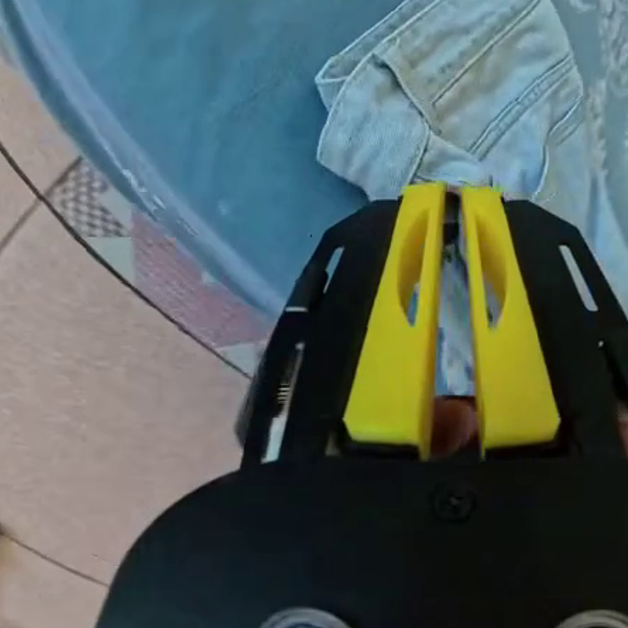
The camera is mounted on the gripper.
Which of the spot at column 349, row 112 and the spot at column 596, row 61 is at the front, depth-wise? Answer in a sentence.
Between the spot at column 349, row 112 and the spot at column 596, row 61, the one more in the foreground is the spot at column 349, row 112.
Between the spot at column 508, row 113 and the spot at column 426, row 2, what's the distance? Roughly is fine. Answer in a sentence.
The 3D distance between the spot at column 508, row 113 and the spot at column 426, row 2 comes to 129 mm.
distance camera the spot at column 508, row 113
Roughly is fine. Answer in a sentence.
Looking through the camera, the spot at column 508, row 113 is about 295 mm away.
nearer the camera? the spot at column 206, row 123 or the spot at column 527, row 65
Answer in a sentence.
Of the spot at column 527, row 65 and the spot at column 206, row 123, the one nearer the lens is the spot at column 206, row 123.
